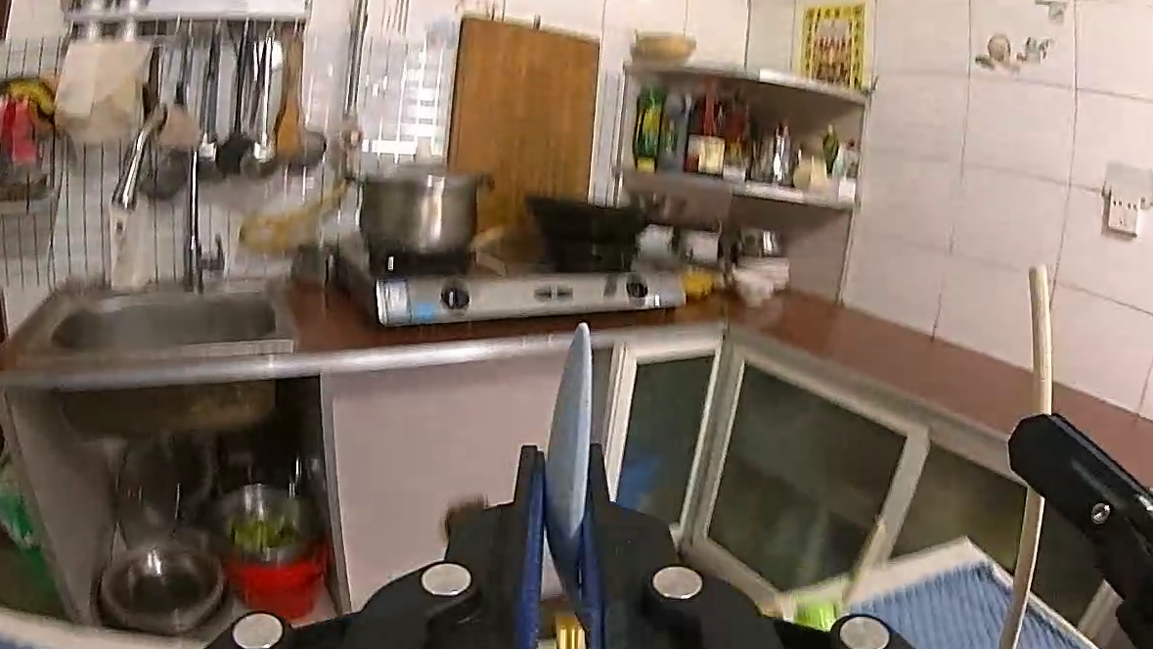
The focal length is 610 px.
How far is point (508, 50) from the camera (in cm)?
151.5
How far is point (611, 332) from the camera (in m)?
1.22
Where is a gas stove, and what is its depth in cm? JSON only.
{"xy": [421, 296], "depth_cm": 105.8}
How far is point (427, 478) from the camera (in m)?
1.16
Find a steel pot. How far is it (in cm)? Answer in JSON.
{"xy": [410, 207], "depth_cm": 113.0}
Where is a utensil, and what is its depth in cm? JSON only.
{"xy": [159, 587], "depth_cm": 97.0}
